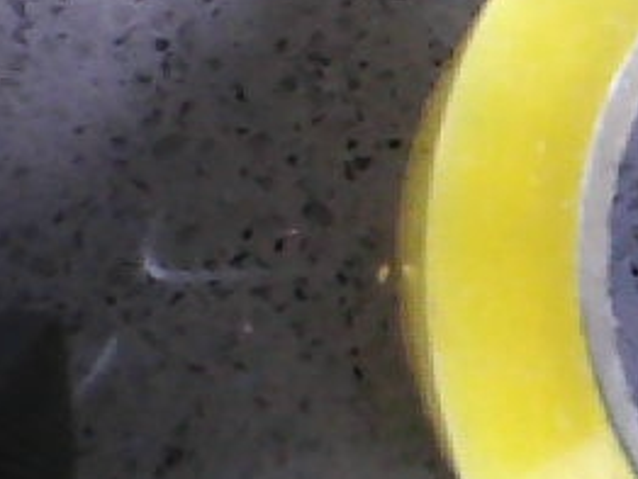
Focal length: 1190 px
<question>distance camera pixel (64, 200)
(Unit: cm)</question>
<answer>Pixel (64, 200) sits about 17 centimeters away.</answer>
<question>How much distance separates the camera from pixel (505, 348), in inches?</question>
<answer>Roughly 5 inches.</answer>
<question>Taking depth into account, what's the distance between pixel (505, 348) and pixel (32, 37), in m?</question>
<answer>roughly 0.09 meters</answer>
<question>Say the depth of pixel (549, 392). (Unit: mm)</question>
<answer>114 millimeters, roughly.</answer>
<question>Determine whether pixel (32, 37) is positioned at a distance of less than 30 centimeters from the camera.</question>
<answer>yes</answer>
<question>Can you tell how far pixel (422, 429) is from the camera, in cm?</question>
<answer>It's about 17 centimeters away.</answer>
